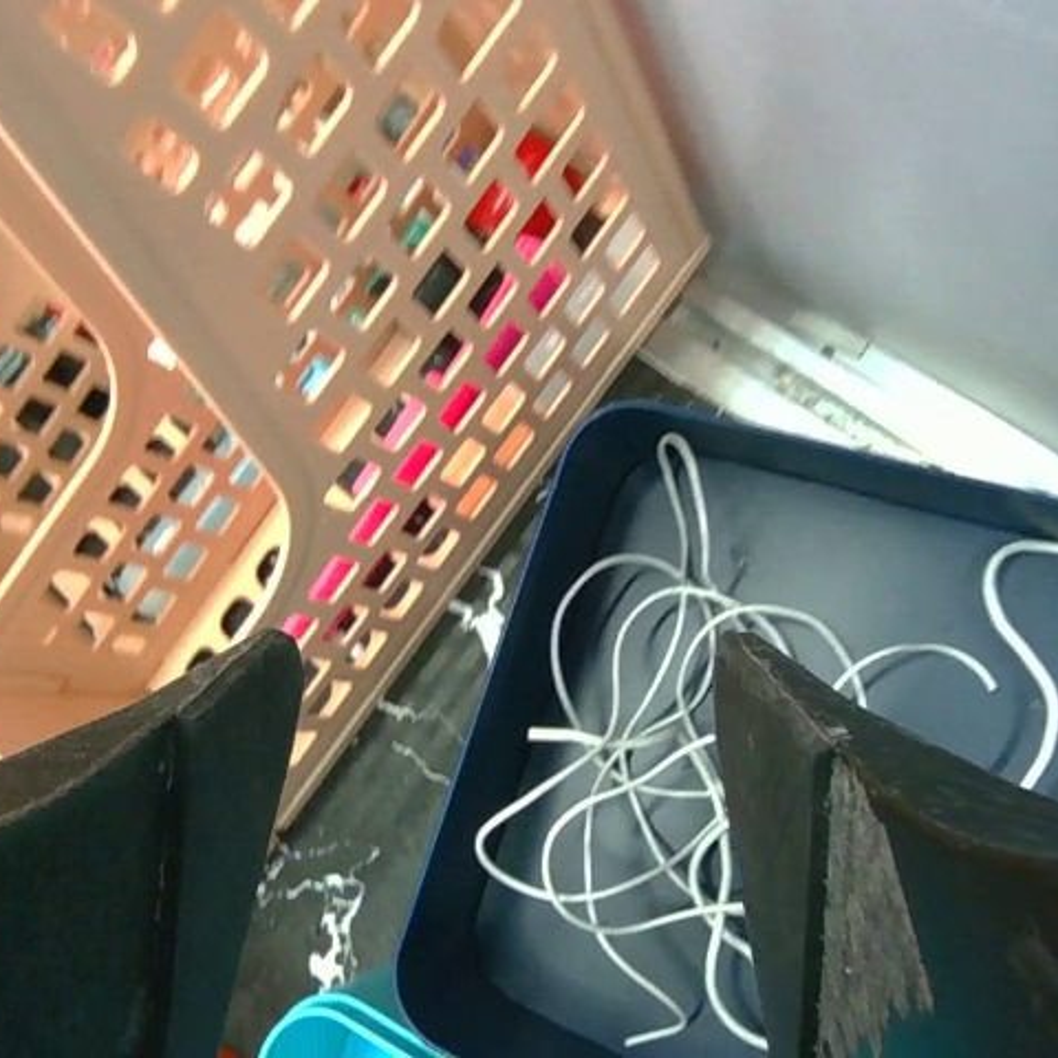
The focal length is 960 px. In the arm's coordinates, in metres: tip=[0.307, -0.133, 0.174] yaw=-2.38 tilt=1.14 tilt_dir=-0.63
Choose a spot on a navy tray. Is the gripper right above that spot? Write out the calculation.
Navy tray: pixel (856, 538)
Spot straight below the gripper: (706, 706)
Gap right in the image ≈ 0.048 m
Gap up in the image ≈ 0.049 m
Image right, in the arm's axes = (cos(yaw), sin(yaw)) = (cos(-2.38), sin(-2.38)) = (-0.724, -0.690)
Image up, in the arm's axes = (-sin(yaw), cos(yaw)) = (0.690, -0.724)
Move = gap right · image right + gap up · image up = 0.048 · (-0.724, -0.690) + 0.049 · (0.690, -0.724) = (-0.001, -0.069) m
New position = tip + move = (0.307, -0.133) + (-0.001, -0.069) = (0.306, -0.202) m
Length of the move = √((-0.001)² + (-0.069)²) = 0.069 m
Lined up (within 0.02 m)? 0.069 ≥ 0.02, so no
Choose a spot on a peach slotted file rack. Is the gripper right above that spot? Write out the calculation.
Peach slotted file rack: pixel (155, 309)
Spot straight below the gripper: (706, 706)
Gap right in the image ≈ -0.062 m
Gap up in the image ≈ 0.063 m
Image right, in the arm's axes = (cos(yaw), sin(yaw)) = (cos(-2.38), sin(-2.38)) = (-0.724, -0.690)
Image up, in the arm's axes = (-sin(yaw), cos(yaw)) = (0.690, -0.724)
Move = gap right · image right + gap up · image up = -0.062 · (-0.724, -0.690) + 0.063 · (0.690, -0.724) = (0.088, -0.003) m
New position = tip + move = (0.307, -0.133) + (0.088, -0.003) = (0.395, -0.136) m
Length of the move = √(0.088² + (-0.003)²) = 0.088 m
Lined up (within 0.02 m)? 0.088 ≥ 0.02, so no
